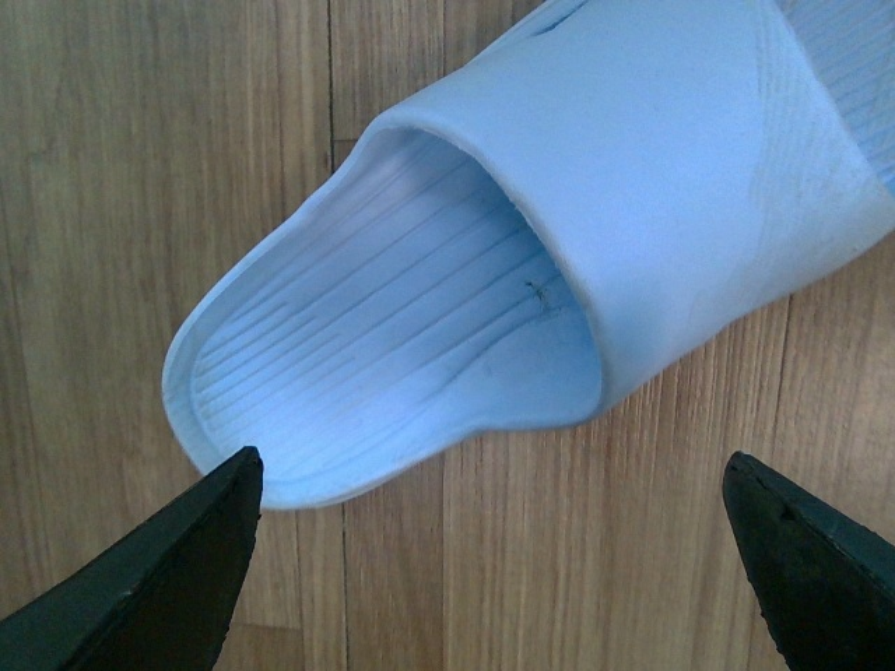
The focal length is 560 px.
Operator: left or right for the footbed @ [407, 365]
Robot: Left.
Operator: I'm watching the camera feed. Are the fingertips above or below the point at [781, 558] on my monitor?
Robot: Above.
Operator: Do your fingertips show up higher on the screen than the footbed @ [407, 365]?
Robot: No.
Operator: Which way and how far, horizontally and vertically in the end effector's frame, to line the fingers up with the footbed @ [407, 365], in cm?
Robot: Left by 2.0 centimetres / down by 2.0 centimetres.
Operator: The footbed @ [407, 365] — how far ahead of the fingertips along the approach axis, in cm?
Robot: 6.6 centimetres.
